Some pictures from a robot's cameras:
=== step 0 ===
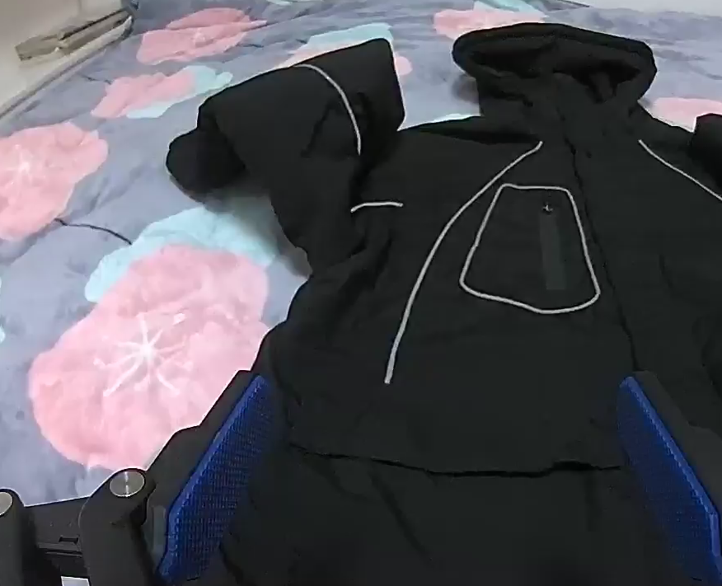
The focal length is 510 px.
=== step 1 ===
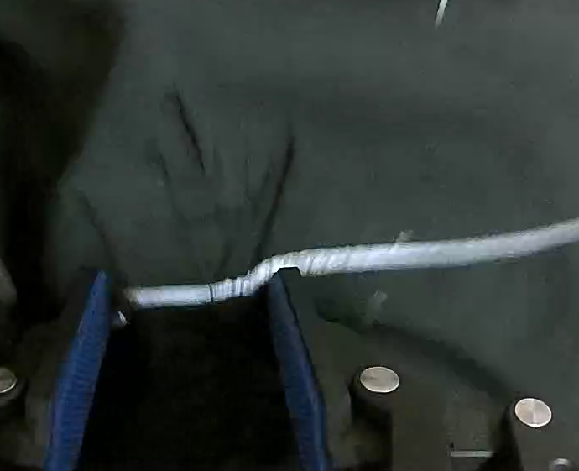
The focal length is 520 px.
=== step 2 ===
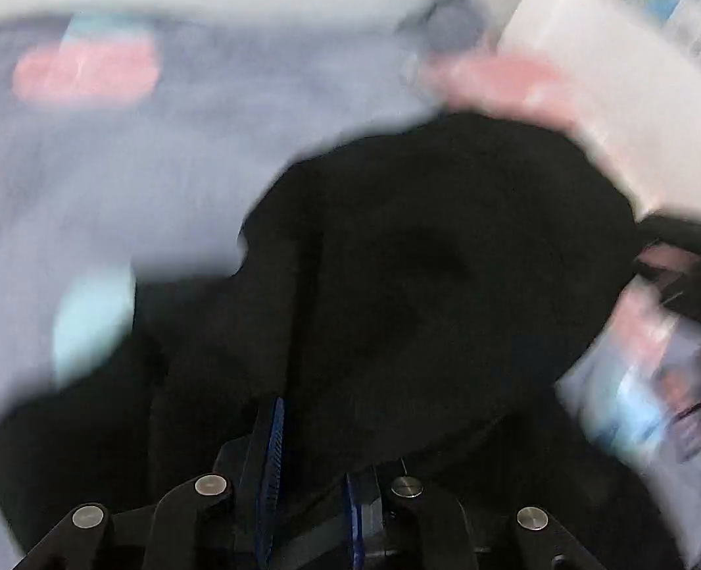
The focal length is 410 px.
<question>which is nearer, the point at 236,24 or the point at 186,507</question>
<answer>The point at 186,507</answer>
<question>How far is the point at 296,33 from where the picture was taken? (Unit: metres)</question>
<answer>0.627 m</answer>
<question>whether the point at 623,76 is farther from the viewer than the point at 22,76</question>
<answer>Yes</answer>
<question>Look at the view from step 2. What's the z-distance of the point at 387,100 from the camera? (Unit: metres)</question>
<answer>0.601 m</answer>
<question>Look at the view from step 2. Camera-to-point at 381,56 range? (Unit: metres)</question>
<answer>0.708 m</answer>
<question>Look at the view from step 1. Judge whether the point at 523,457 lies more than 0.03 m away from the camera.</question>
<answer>Yes</answer>
